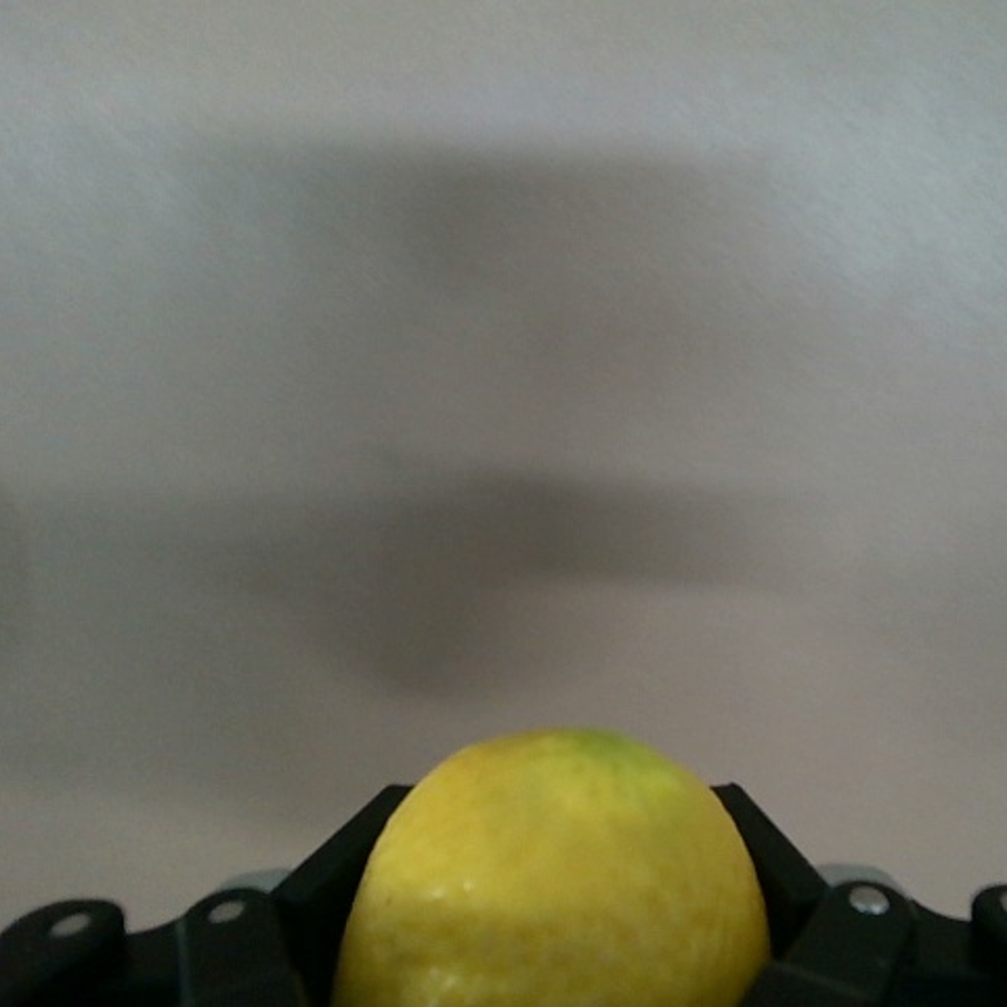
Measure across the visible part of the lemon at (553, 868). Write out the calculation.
Real size ≈ 5.5 cm
Edges: (366, 868), (752, 868)
Apparent size = 752 − 366 = 386 px
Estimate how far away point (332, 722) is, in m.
0.300
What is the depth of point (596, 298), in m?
0.245
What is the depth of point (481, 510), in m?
0.269
